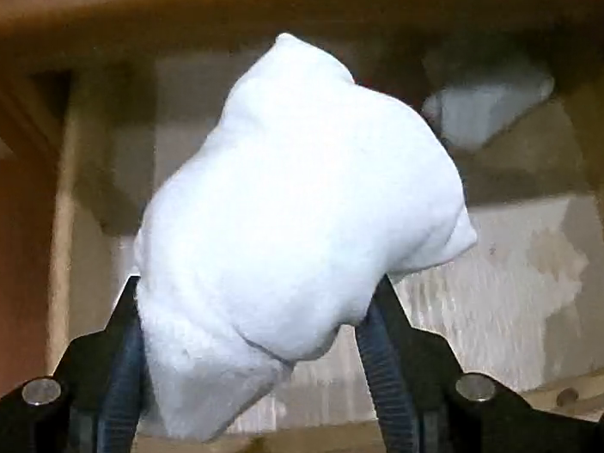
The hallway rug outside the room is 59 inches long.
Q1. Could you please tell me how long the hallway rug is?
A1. The hallway rug is 59 inches long.

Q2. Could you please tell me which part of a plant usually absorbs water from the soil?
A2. The roots

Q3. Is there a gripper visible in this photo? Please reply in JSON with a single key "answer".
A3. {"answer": "yes"}

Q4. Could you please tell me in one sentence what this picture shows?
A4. A dark two-fingered gripper is around a bundled piece of white cloth above what looks like an open wooden drawer.

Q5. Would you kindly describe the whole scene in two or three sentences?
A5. A bunched-up white fabric item fills the middle of the view, with a black gripper finger on either side of it. Behind it is a shallow wooden compartment, like an open drawer, with a pale, worn-looking bottom. Another whitish item lies in the shadows towards the upper right.

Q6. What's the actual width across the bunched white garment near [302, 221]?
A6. 0.051 m

